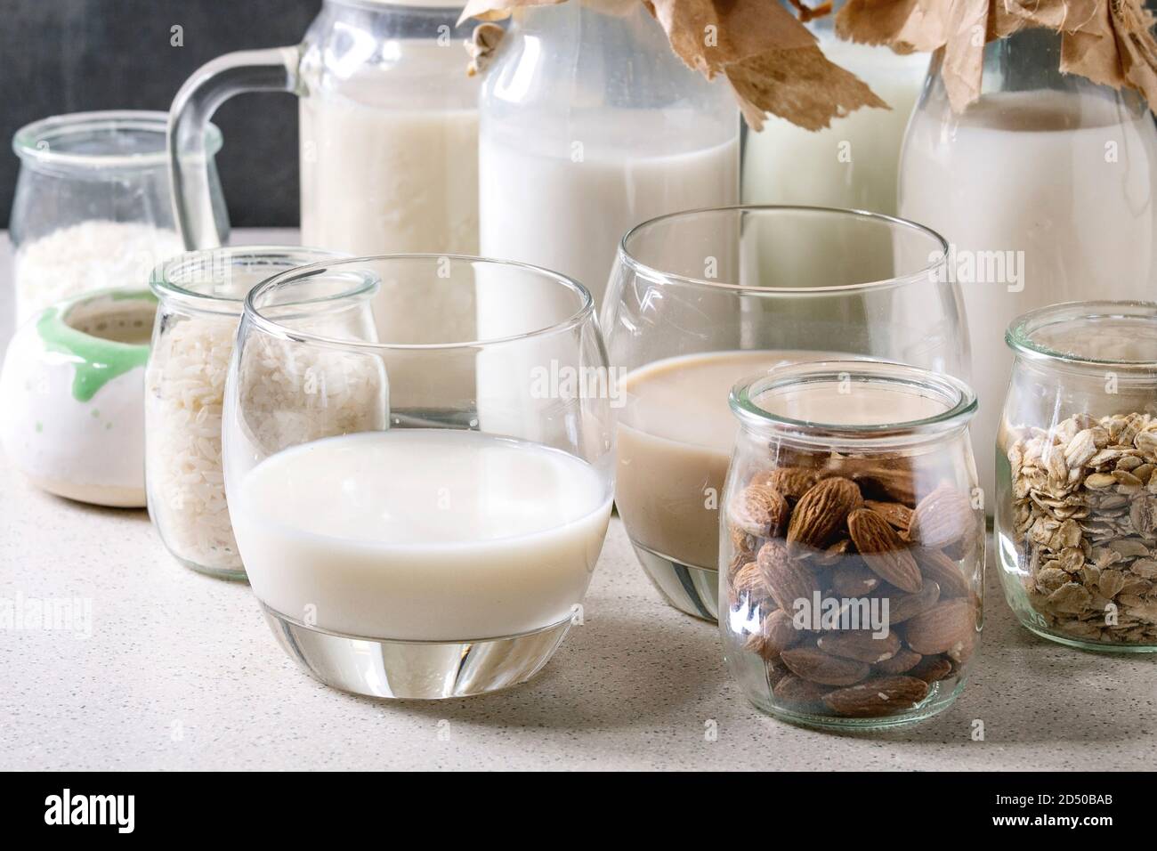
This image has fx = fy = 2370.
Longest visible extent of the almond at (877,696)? about 0.9 in
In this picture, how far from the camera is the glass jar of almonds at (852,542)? about 20.7 in
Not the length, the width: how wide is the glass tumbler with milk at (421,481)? about 3.5 in
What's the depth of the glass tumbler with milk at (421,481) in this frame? about 21.3 in
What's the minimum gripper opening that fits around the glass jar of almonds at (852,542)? about 2.3 in
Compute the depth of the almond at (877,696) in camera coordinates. about 21.3 in
